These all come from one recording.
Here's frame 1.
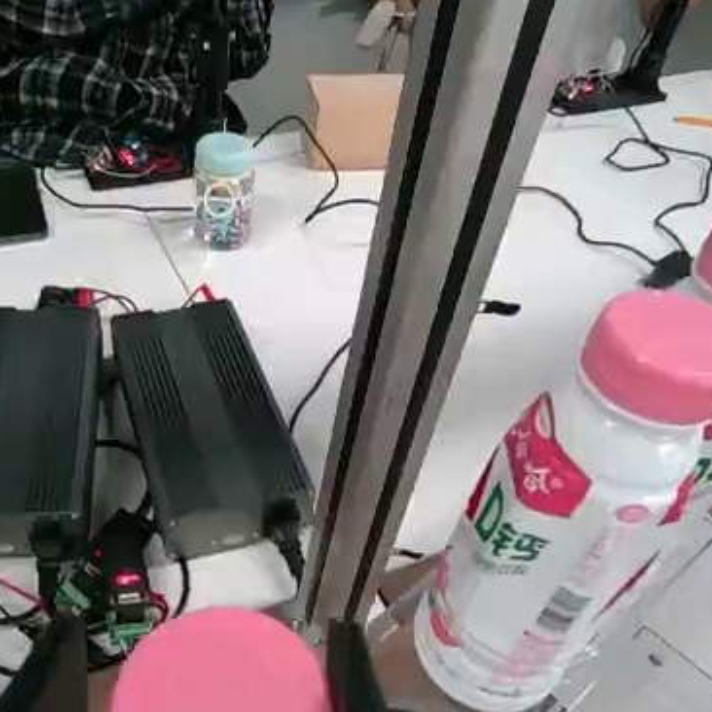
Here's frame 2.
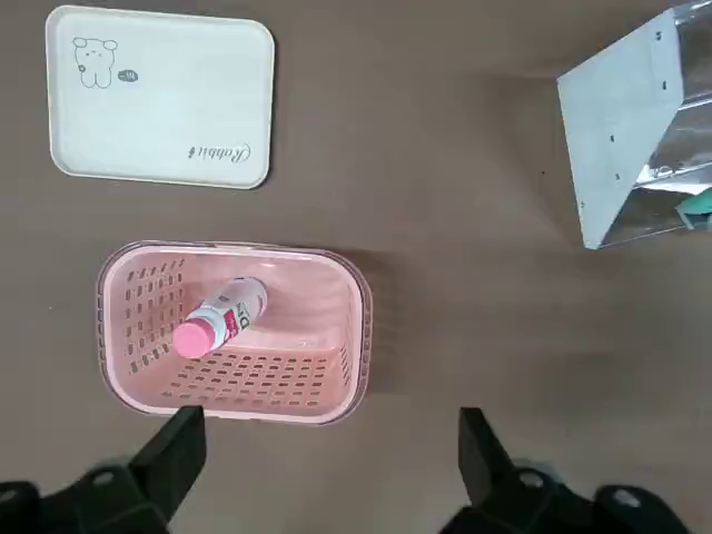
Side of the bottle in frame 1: right.
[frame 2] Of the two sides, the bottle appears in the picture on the left.
